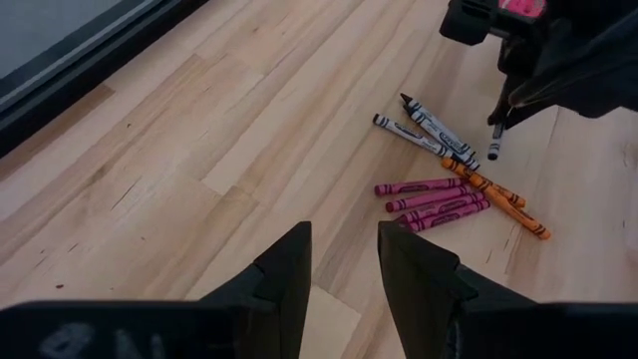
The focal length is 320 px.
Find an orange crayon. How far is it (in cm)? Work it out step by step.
Pixel: (479, 182)
Edges: (446, 158), (550, 236)
Span in pixels = sqrt((550 - 446)^2 + (236 - 158)^2) = 130 px
Actual span: about 11.1 cm
Depth = focal length * actual span / span in pixels = 320 * 11.1 / 130 = 27.3 cm
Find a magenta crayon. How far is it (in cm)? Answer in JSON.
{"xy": [406, 203], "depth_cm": 27.1}
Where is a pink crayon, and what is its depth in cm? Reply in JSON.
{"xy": [391, 188], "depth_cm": 27.6}
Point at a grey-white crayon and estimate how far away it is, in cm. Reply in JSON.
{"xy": [499, 128], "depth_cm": 30.4}
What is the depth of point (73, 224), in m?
0.23
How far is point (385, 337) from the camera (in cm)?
23.0
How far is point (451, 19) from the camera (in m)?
0.24
